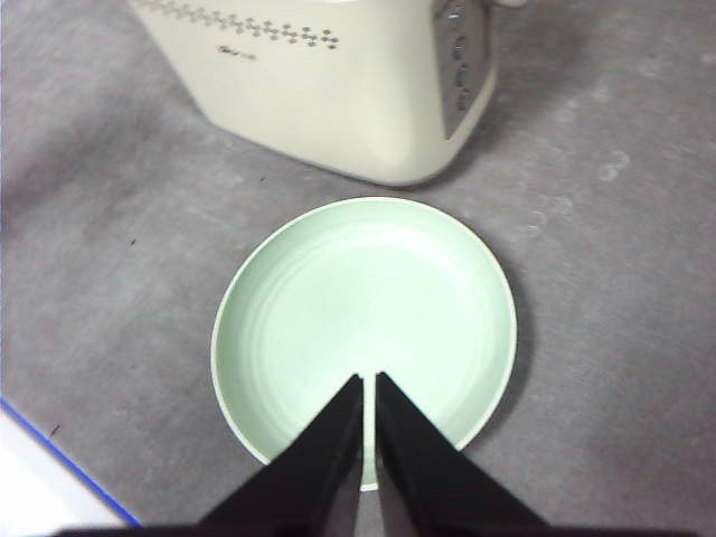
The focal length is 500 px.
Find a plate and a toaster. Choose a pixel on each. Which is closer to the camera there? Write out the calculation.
Plate: pixel (369, 285), depth ≈ 36.9 cm
Toaster: pixel (371, 90), depth ≈ 30.6 cm
Depths: 30.6 < 36.9
Closer: toaster
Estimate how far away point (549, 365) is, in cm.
31.6
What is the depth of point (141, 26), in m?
0.600
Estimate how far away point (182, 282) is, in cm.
40.4
